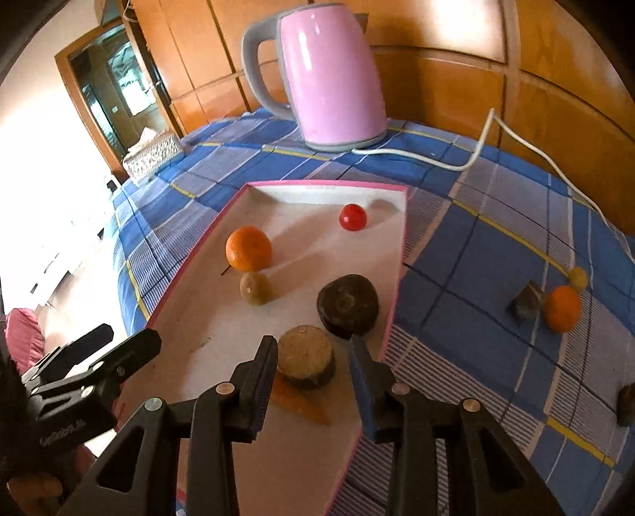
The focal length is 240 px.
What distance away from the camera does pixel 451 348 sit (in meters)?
0.15

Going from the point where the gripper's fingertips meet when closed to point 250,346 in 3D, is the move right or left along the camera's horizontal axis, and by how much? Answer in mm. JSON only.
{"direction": "left", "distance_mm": 49}

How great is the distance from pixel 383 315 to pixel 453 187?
0.19 metres

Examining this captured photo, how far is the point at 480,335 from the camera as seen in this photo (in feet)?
0.49

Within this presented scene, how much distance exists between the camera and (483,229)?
201 millimetres

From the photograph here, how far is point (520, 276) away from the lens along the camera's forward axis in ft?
0.54

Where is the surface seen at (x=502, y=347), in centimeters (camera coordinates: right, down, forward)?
(14.4, 5.3, 13.9)

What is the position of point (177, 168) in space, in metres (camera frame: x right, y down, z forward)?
(-0.351, -0.283, 0.518)

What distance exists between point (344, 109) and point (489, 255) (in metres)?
0.26

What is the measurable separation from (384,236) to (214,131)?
703 millimetres

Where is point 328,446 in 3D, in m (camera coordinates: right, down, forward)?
(0.010, 0.105, 0.125)

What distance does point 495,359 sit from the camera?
135 mm

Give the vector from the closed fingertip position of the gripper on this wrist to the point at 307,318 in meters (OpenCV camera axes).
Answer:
(-0.005, -0.005, 0.053)

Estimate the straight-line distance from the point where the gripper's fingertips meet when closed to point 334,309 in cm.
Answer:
3.6

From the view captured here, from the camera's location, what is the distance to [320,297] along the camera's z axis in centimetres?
16.8

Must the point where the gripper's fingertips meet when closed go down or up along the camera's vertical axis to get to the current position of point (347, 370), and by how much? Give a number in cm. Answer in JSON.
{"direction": "down", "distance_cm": 2.5}

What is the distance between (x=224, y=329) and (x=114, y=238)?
0.42 metres

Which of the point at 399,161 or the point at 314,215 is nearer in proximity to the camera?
the point at 314,215

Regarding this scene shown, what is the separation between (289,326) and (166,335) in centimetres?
12.2

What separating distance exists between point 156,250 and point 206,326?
0.18 meters

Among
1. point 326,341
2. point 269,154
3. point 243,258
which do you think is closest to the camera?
point 326,341

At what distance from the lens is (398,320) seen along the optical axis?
6.67 inches

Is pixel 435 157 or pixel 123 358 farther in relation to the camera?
pixel 435 157

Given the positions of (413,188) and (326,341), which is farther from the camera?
(413,188)

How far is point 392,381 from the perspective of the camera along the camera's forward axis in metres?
0.08

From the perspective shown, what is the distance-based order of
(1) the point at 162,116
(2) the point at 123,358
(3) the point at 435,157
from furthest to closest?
(1) the point at 162,116
(3) the point at 435,157
(2) the point at 123,358

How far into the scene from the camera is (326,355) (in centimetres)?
13.6
